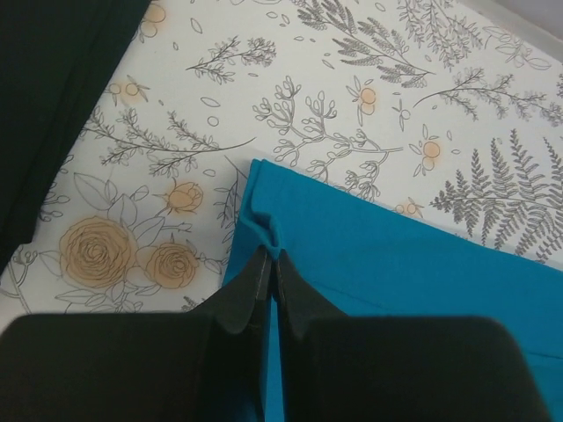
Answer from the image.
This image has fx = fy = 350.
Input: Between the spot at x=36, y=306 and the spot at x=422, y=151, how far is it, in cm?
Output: around 25.0 centimeters
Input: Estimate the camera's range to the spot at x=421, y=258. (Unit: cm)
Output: around 22.8 centimeters
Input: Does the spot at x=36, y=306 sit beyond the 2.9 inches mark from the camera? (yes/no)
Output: yes
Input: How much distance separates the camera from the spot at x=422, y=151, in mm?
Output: around 233 millimeters
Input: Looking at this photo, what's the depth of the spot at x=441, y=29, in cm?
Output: around 23.8 centimeters
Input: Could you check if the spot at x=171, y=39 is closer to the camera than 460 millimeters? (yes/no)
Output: yes
